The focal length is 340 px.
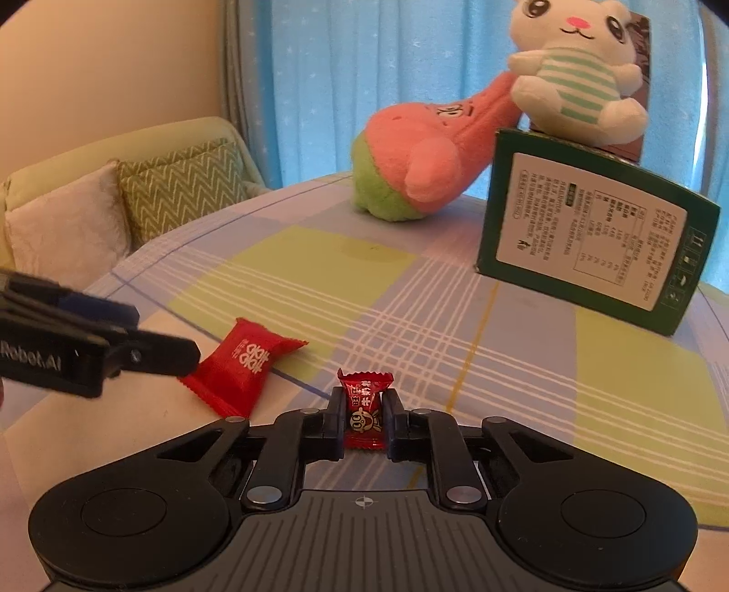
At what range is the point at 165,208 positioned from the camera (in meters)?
0.832

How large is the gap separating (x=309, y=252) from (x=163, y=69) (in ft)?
4.309

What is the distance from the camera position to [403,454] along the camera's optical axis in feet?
0.303

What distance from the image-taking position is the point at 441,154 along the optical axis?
28.8 cm

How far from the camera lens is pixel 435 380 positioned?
0.184m

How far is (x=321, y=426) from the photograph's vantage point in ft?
0.317

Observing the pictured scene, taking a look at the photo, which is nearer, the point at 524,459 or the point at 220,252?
the point at 524,459

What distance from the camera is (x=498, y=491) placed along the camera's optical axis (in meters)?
0.068

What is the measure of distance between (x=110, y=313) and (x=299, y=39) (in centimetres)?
107.2

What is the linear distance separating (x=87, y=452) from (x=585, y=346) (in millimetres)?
321

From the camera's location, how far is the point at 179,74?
3.195ft

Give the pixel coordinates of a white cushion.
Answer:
(64, 232)

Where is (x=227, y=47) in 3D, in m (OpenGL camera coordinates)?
(-0.537, 1.069, -0.972)

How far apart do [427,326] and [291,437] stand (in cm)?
15.7

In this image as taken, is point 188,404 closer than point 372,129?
Yes

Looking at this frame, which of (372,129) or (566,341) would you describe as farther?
(372,129)

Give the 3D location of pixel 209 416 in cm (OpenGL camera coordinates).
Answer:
(-8.0, -5.3, -16.1)

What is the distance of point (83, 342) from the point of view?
8.6 centimetres
